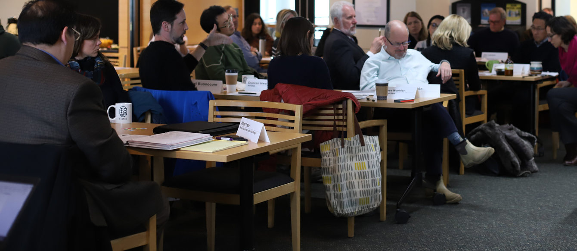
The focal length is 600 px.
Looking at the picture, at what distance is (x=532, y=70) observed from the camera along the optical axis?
559cm

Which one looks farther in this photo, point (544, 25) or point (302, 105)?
point (544, 25)

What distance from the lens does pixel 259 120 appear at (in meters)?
2.92

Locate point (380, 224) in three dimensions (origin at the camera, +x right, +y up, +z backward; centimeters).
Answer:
(52, -56, -336)

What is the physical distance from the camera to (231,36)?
6.11 meters

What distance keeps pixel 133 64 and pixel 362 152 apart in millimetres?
5831

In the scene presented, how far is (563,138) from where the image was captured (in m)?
5.09

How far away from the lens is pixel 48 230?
1.52m

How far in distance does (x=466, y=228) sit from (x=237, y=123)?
142 centimetres

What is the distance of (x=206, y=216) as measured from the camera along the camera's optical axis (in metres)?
2.84

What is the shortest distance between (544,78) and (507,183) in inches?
60.5

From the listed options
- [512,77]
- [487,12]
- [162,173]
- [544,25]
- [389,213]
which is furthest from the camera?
[487,12]

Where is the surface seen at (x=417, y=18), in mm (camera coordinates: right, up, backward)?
(1617, 1341, -7492)

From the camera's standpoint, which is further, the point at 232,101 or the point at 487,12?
the point at 487,12

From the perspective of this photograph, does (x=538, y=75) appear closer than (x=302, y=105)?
No

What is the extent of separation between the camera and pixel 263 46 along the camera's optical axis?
7418 mm

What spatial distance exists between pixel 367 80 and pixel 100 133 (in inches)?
99.4

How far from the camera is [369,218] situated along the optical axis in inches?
138

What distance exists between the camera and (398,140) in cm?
385

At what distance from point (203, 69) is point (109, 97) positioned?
6.54 feet

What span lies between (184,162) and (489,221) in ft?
5.77

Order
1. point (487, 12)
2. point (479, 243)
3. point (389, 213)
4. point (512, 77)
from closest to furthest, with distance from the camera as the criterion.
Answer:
point (479, 243), point (389, 213), point (512, 77), point (487, 12)

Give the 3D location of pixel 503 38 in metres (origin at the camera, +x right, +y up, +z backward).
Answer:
(2.60, 1.05, -7.20)
